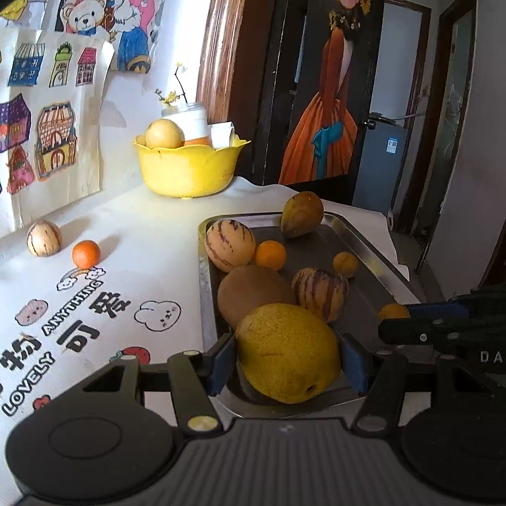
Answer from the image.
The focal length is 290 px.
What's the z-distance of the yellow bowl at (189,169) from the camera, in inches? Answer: About 16.3 inches.
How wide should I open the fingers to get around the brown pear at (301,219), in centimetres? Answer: About 6.1 centimetres.
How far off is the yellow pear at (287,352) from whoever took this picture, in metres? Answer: About 0.129 metres.
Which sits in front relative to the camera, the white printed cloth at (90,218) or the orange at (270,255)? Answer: The orange.
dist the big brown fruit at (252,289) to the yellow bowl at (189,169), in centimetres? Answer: About 29.7 centimetres.
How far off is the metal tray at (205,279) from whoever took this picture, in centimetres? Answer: About 26.3 centimetres.
